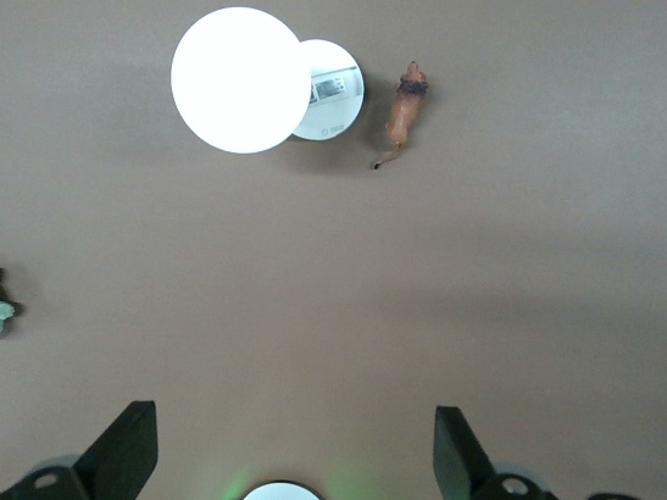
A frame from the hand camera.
Need the left-right offset of the white lamp at [262, 79] wrt the fingertips. I need it in cm. Just the number. Positive means right. Answer: -4.3
What forward distance along the approach axis separates the fingertips from the white lamp at [262, 79], in cm? Just the number. Answer: 24.8
In the camera on the hand, the white lamp at [262, 79] is how much up or down from the gripper center line, in cm? Just the number. Positive means up. Answer: 18.7
